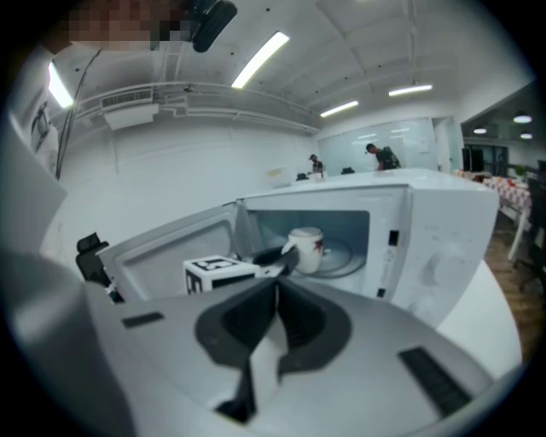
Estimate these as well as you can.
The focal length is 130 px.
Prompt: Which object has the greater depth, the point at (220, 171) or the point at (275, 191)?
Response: point at (220, 171)

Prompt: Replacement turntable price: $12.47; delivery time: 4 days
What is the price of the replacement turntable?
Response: $12.47

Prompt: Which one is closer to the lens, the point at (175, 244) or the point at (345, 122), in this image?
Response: point at (175, 244)

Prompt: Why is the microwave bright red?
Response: It isn't red; it's white.

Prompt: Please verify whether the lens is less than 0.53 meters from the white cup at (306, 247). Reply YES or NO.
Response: YES

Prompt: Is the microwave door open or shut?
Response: Open

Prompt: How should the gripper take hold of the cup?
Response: Grip it gently but firmly and keep it upright so that nothing spills and it doesn't get knocked.

